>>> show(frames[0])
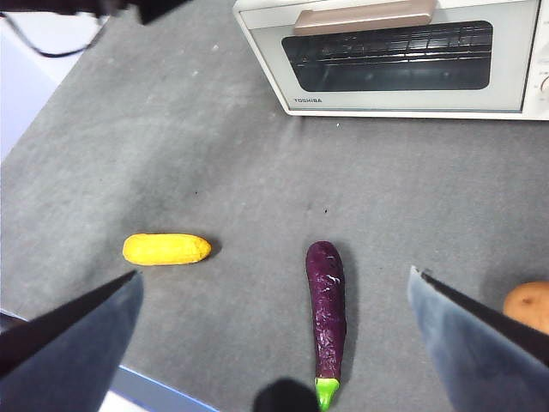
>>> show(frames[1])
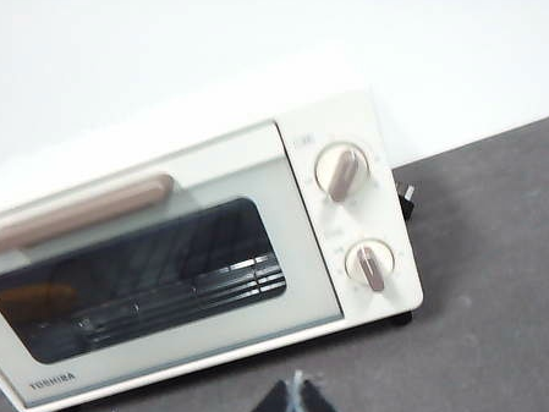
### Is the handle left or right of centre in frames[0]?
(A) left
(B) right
B

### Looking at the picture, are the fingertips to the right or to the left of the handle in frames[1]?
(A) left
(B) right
B

